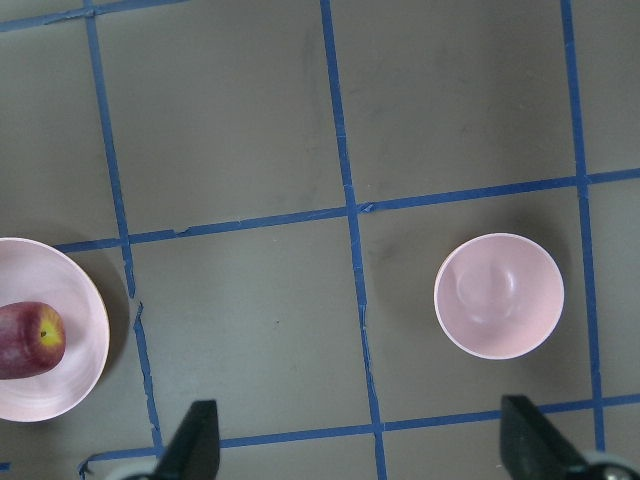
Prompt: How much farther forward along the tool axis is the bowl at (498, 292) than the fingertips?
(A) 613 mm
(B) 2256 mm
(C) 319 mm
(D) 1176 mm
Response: C

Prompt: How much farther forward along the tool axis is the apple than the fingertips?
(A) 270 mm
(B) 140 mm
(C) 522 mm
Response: A

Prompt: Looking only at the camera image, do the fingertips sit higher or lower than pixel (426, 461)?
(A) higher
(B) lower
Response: A

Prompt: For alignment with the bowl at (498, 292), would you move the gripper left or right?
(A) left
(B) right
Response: B

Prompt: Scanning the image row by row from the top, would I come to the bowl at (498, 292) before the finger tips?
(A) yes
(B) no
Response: A

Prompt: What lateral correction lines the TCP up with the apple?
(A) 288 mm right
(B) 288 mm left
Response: B

